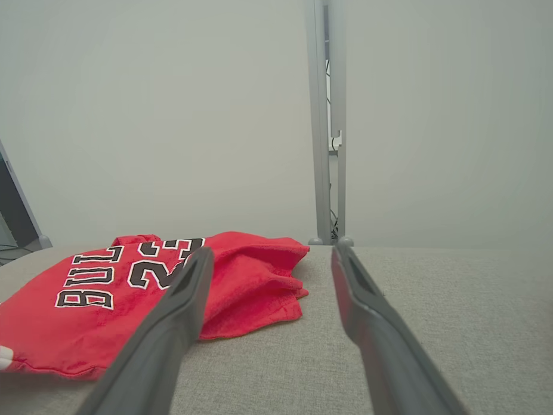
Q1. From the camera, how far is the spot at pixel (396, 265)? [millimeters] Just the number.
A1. 381

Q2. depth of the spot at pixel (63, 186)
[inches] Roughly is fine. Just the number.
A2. 35

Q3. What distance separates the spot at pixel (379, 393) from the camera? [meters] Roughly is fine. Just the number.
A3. 0.06

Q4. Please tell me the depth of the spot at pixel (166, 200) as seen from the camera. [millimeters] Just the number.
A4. 813

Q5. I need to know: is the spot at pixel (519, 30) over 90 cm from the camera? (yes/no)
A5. no

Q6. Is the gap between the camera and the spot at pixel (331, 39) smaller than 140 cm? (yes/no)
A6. yes

